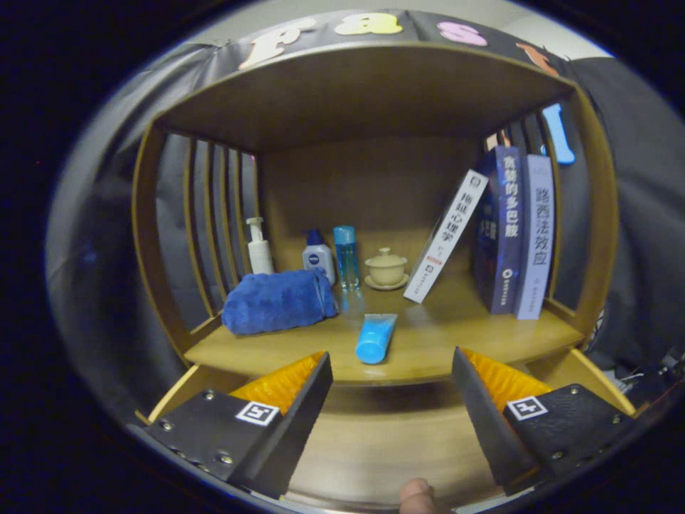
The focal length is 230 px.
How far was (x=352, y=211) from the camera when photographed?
1.776 ft

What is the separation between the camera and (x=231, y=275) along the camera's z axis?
43.4 centimetres

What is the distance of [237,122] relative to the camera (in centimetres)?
31.6

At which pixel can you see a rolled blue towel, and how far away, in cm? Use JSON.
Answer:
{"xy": [277, 301], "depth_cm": 32.9}

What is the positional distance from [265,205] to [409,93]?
1.453 feet

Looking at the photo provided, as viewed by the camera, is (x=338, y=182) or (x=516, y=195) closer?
(x=516, y=195)

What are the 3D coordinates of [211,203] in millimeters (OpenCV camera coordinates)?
(-251, -113, 378)

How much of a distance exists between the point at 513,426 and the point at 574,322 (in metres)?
0.287

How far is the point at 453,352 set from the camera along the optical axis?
0.749ft

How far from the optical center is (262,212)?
22.43 inches

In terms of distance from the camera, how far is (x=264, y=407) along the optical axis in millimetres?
74

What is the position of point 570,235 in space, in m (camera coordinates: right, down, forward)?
(0.731, -0.098, 0.488)

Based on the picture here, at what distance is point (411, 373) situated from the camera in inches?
8.20

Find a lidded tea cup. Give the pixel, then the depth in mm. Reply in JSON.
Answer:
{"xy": [385, 268], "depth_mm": 434}

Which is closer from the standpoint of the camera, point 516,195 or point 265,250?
point 516,195

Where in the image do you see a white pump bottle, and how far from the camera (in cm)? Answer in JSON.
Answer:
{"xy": [258, 247], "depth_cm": 48.9}

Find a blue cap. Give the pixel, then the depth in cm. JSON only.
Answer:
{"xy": [315, 236], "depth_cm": 51.0}

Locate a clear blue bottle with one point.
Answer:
(346, 255)

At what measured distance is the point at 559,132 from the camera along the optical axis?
15.58 inches

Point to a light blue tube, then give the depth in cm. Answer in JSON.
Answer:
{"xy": [375, 338], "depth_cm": 23.5}

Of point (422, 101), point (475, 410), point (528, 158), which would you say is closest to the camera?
point (475, 410)

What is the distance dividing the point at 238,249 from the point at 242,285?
0.425 ft

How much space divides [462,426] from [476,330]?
0.515 feet
